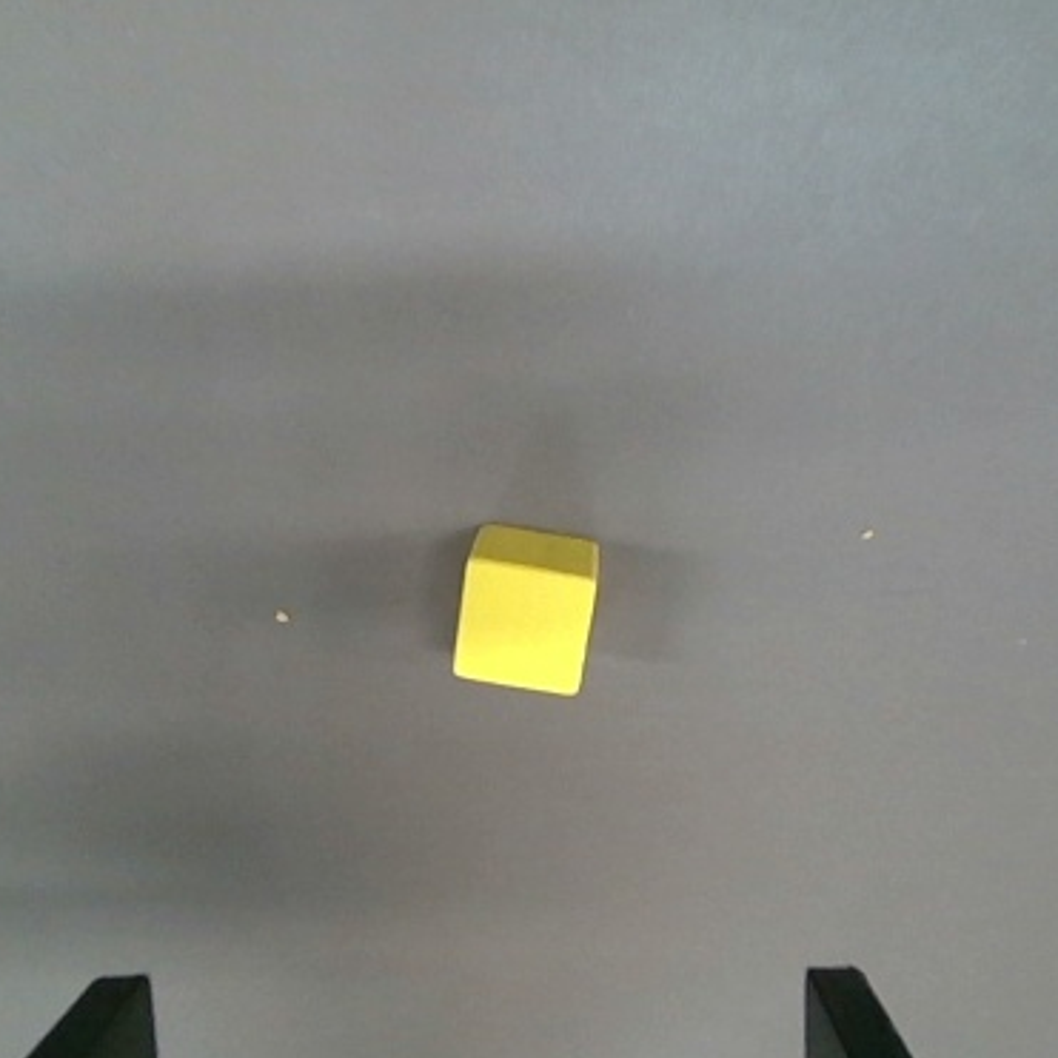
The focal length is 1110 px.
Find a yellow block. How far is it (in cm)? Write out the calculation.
Location: (531, 583)
Edge pixels: (514, 687), (540, 532)
Apparent span = sqrt((540 - 514)^2 + (687 - 532)^2) = 157 px
Actual span: about 6.2 cm
Distance = focal length * actual span / apparent span = 1110 * 6.2 / 157 = 43.8 cm
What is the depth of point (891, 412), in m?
0.427
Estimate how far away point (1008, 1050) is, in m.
0.528
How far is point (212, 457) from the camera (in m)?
0.452
